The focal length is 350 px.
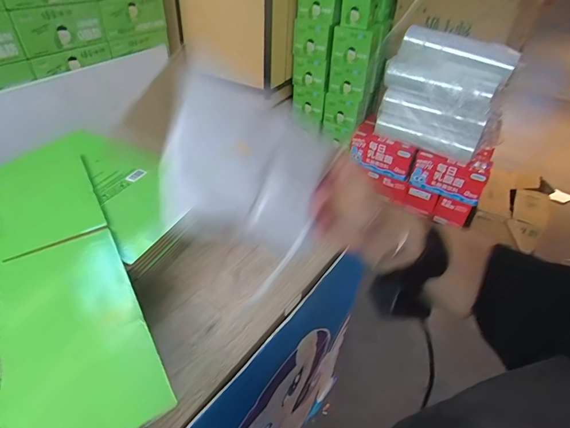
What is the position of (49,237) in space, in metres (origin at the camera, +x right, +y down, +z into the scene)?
(-0.395, 0.039, 0.587)

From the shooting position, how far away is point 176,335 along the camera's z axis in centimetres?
55.7

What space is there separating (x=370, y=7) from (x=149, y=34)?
1124mm

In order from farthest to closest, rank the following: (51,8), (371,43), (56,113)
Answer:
(371,43) → (56,113) → (51,8)

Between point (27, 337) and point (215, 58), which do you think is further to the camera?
point (215, 58)

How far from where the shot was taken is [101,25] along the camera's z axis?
156.3 cm

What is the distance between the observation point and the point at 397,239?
31.4 centimetres

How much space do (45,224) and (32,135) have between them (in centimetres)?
116.8

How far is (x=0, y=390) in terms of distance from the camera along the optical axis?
1.334 feet

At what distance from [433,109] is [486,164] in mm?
432

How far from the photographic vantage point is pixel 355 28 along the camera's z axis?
1.75 m

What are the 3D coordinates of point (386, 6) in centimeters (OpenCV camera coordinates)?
(53.1, -108.5, 182.5)

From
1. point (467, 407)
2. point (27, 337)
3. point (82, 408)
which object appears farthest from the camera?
point (27, 337)

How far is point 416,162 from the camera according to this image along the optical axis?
189.7 cm

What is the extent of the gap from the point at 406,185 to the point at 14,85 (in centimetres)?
187.7

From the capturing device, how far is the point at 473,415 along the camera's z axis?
0.807 ft

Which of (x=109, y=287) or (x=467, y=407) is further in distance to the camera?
(x=109, y=287)

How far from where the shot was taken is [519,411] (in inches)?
8.55

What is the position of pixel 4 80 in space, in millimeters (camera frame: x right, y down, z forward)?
(-1047, -498, 1307)

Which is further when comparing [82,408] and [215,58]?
[215,58]

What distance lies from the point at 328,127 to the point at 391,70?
18.71 inches

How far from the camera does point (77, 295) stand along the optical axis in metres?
0.50

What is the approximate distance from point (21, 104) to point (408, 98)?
1.75 metres
